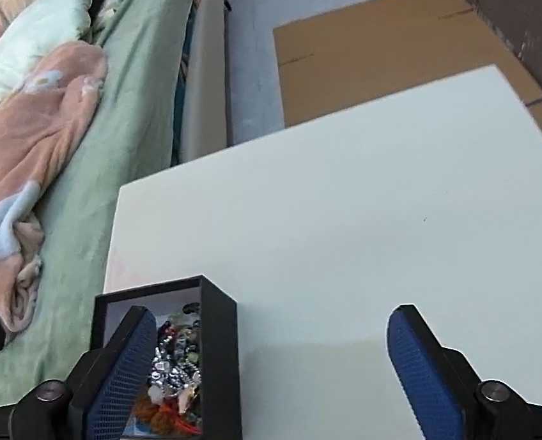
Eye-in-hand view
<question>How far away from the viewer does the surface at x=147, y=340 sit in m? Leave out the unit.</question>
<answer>0.102</answer>
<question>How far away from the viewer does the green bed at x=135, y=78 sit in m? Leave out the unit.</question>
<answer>0.621</answer>
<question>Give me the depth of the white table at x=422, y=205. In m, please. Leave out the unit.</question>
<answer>0.296</answer>
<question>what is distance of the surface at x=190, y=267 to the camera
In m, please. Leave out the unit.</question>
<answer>0.354</answer>
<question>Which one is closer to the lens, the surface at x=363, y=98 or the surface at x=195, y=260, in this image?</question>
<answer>surface at x=195, y=260</answer>
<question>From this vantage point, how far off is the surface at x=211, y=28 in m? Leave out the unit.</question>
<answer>1.092</answer>
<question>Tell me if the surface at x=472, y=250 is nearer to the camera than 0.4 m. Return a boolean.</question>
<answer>True</answer>
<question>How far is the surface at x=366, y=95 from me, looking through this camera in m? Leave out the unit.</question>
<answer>0.990</answer>
